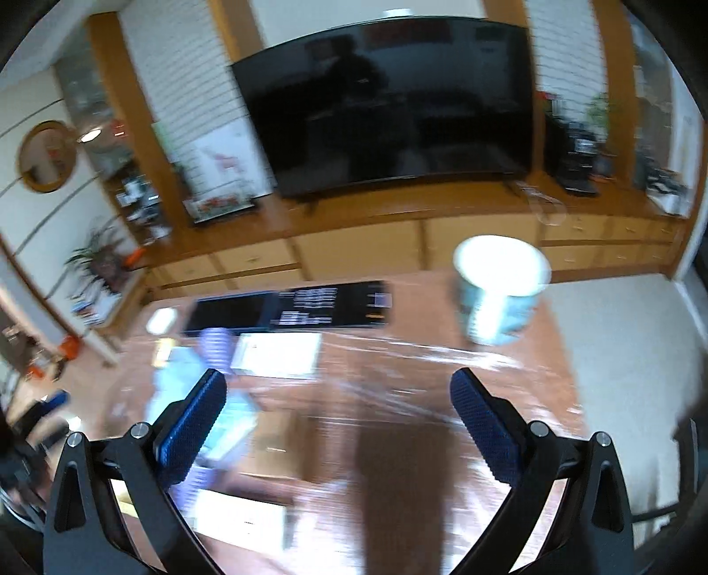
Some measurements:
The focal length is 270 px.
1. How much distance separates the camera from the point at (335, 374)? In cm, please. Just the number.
27.7
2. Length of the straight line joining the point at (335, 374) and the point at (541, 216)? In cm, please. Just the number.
115.7
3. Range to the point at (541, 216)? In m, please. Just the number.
0.901
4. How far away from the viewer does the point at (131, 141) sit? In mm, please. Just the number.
1059
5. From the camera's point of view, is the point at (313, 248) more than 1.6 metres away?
No
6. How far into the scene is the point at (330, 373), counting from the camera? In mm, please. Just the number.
279
